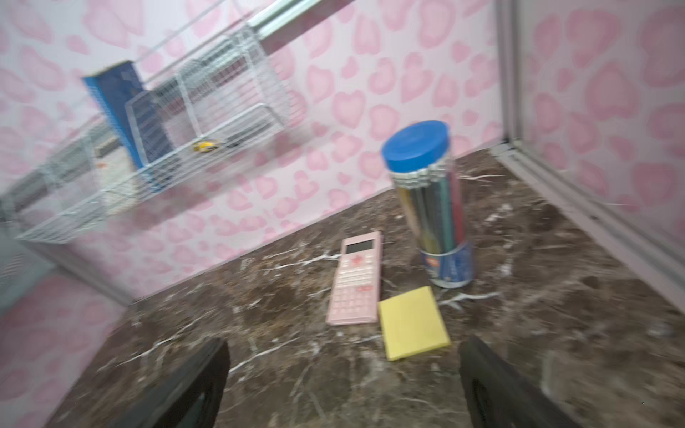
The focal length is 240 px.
(1) in the picture how much farther away pixel (61, 283) is than pixel (303, 77)
Tell me briefly.
Solution: The front-to-back separation from pixel (303, 77) back to pixel (61, 283) is 212 mm.
(2) Pixel (118, 329) or pixel (482, 384), farther from camera? Tell me briefly.
Solution: As for pixel (118, 329) and pixel (482, 384), the farther away is pixel (118, 329).
(3) Could you figure out which of pixel (240, 229) and pixel (147, 69) is farther away? Tell me briefly.
Solution: Given pixel (240, 229) and pixel (147, 69), the farther one from the lens is pixel (240, 229).
(4) How long would a straight line from pixel (390, 195) to pixel (303, 77) be? Tell me briefly.
Solution: Straight-line distance, pixel (390, 195) to pixel (303, 77): 291 mm.
(5) How far off is pixel (61, 283) from pixel (482, 384)? Tell me briefly.
Solution: Straight-line distance, pixel (482, 384) to pixel (61, 283): 1044 mm.
(6) How long would a straight line from pixel (240, 229) to pixel (118, 329) be? Tell me briefly.
Solution: The vector from pixel (240, 229) to pixel (118, 329) has a length of 464 mm.
